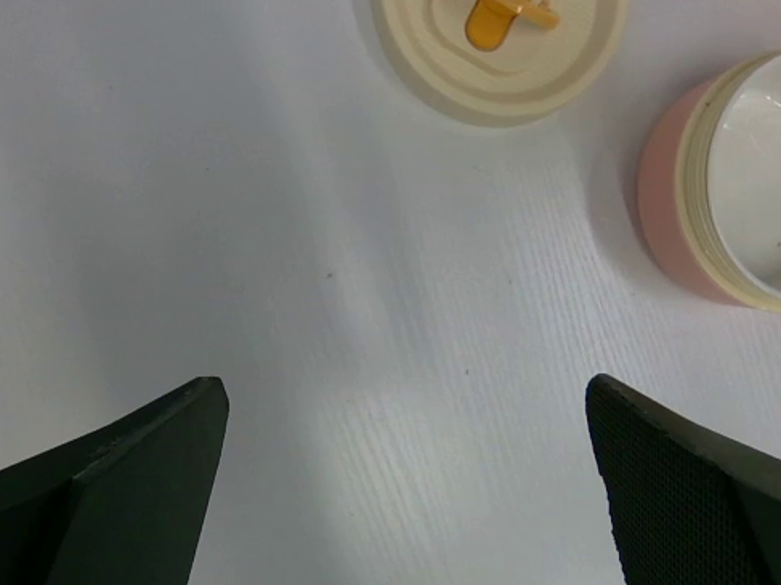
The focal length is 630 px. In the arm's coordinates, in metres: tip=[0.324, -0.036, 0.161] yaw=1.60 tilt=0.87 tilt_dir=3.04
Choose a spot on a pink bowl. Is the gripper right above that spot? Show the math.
Pink bowl: at (656, 173)
Going straight down, the gripper lands at: (358, 350)
Gap right in the image ~ 0.134 m
Gap up in the image ~ 0.080 m
Image right, in the arm's axes = (cos(yaw), sin(yaw)) = (cos(1.60), sin(1.60)) = (-0.029, 1.000)
Image up, in the arm's axes = (-sin(yaw), cos(yaw)) = (-1.000, -0.029)
Move = gap right * image right + gap up * image up = 0.134 * (-0.029, 1.000) + 0.080 * (-1.000, -0.029) = (-0.084, 0.132) m
Goal = tip + move = (0.324, -0.036) + (-0.084, 0.132) = (0.240, 0.096) m
Distance to move = sqrt((-0.084)**2 + 0.132**2) = 0.156 m
Lined up (within 0.02 m)? 0.156 >= 0.02, so no
